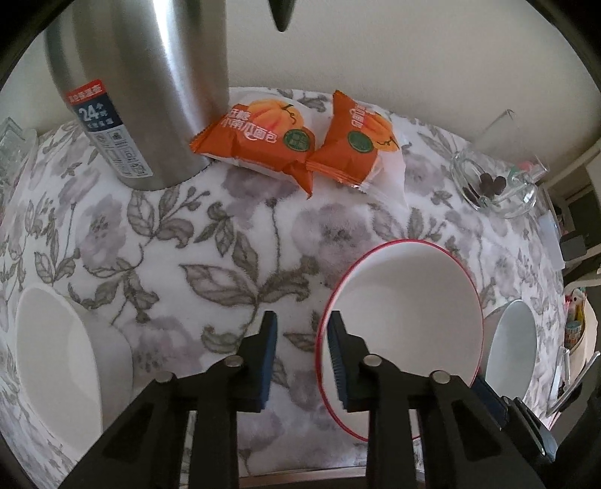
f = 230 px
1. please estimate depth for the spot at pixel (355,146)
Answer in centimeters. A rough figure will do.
Looks like 15cm.
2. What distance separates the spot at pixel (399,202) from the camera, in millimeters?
Around 177mm.
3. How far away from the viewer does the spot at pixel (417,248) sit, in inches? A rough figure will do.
About 5in from the camera.
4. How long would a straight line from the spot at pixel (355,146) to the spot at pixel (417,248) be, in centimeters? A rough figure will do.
They're about 9cm apart.
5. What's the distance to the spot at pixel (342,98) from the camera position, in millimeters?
Approximately 171mm.
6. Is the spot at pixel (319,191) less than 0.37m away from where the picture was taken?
yep
